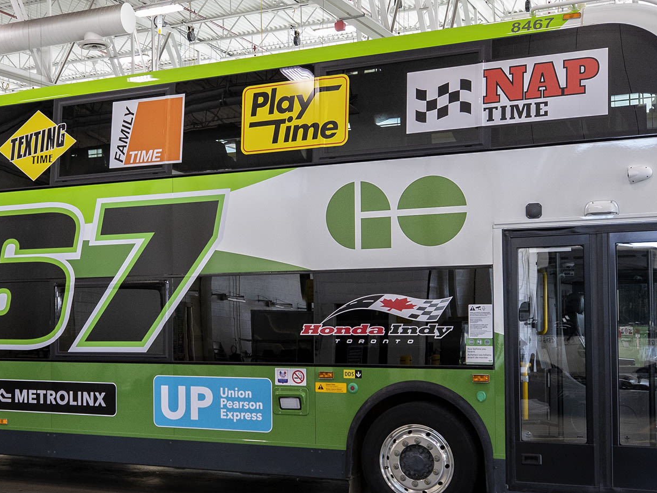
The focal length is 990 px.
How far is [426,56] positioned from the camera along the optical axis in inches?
305

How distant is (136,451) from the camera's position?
27.5 ft

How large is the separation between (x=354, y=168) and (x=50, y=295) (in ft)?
9.99

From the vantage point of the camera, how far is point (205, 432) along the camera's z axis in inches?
320

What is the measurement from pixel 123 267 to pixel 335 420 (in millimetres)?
2283

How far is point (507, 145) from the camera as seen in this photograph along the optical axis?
295 inches

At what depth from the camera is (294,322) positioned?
25.9 feet

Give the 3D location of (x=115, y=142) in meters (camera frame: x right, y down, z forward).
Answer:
(-1.87, -0.91, 8.57)

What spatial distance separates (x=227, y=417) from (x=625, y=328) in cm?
310

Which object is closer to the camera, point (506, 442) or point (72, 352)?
point (506, 442)

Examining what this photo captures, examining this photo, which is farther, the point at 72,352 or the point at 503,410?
the point at 72,352

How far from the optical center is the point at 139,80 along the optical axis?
8.59 m

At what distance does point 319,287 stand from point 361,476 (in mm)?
1530

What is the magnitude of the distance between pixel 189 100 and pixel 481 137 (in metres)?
2.46

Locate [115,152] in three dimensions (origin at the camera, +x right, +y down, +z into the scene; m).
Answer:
(-1.88, -0.83, 8.56)

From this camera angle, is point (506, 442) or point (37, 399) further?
point (37, 399)

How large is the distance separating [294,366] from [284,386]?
0.61 feet

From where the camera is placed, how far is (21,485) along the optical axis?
898 centimetres

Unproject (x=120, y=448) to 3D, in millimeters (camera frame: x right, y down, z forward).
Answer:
(-1827, 1775, 8453)

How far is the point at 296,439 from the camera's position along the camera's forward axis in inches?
309

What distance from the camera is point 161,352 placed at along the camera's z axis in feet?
27.2
